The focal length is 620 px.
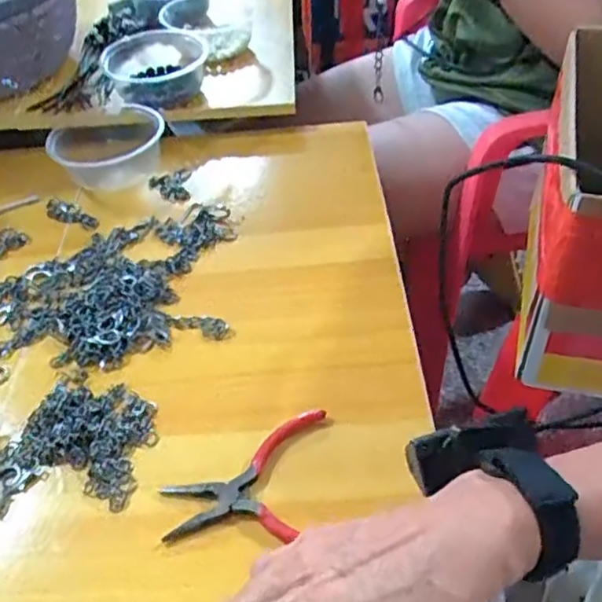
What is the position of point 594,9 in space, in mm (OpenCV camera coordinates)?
(308, -306, 649)

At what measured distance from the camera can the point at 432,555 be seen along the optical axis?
0.860 feet

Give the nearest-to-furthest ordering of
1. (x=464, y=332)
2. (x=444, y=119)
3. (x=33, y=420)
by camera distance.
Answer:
(x=33, y=420)
(x=444, y=119)
(x=464, y=332)

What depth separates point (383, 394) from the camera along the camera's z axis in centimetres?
42.4

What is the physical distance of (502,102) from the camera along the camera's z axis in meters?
0.748

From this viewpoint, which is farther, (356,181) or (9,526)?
(356,181)

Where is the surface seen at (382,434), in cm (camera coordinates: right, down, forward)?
(5.3, 8.6, 40.2)

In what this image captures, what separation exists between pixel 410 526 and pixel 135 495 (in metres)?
0.187

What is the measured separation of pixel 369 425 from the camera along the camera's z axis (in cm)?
40.7

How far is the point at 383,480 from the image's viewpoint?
379 millimetres

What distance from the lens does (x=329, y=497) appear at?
37.5 cm

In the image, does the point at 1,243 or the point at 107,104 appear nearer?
the point at 1,243

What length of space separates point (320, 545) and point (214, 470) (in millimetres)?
132

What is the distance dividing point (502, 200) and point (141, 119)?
428 mm

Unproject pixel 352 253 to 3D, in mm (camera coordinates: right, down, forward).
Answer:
(43, -40, 519)

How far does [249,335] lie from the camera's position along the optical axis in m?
0.471

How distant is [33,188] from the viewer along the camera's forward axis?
641 mm

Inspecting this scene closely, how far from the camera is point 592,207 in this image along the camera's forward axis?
0.340 meters

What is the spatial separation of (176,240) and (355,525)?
341 millimetres

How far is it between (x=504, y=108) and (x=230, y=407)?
535 millimetres

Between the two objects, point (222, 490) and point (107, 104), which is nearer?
point (222, 490)

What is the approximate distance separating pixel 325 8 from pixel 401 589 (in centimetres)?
121.4

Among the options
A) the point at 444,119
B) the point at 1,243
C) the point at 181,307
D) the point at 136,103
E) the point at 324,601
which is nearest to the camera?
the point at 324,601
